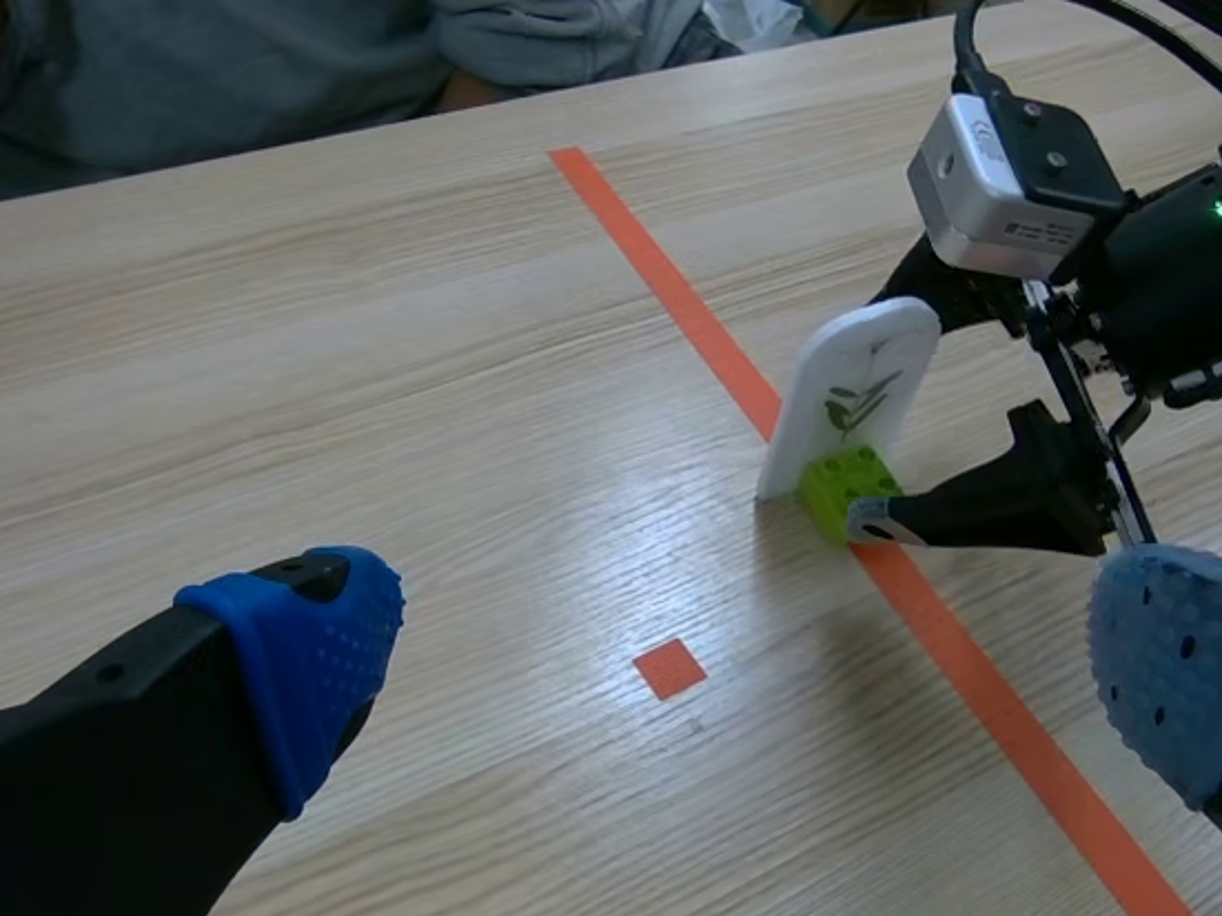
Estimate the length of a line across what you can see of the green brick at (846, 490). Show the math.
Physical span ≈ 3.6 cm
Edges: (812, 516), (883, 463)
Apparent span = √((883 − 812)² + (516 − 463)²) = 89 px
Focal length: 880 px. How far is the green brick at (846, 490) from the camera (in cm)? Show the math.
Distance = focal length × physical span / apparent span = 880 × 3.6 / 89 = 35.6 cm
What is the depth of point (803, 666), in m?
0.323
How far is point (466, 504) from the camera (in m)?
0.354
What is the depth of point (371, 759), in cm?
29.4
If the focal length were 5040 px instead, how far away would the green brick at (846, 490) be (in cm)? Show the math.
Distance = focal length × physical span / apparent span = 5040 × 3.6 / 89 = 203.9 cm
